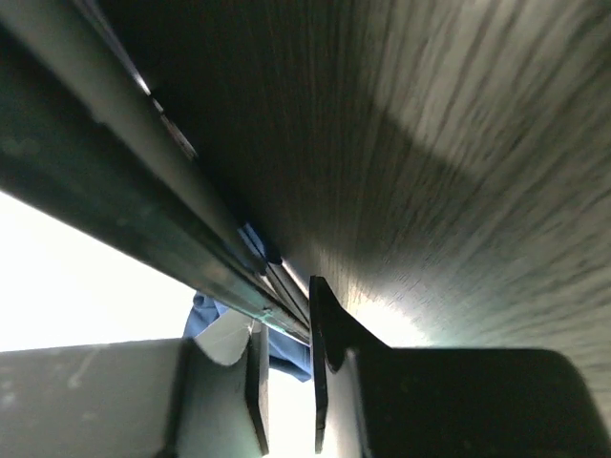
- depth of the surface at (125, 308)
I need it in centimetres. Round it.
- 63 cm.
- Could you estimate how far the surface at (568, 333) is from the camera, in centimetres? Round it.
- 5 cm.
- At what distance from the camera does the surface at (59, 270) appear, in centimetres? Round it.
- 47 cm.
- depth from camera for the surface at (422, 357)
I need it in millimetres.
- 34 mm.
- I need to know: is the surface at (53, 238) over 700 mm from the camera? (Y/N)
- N.
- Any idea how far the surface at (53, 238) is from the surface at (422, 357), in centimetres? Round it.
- 49 cm.
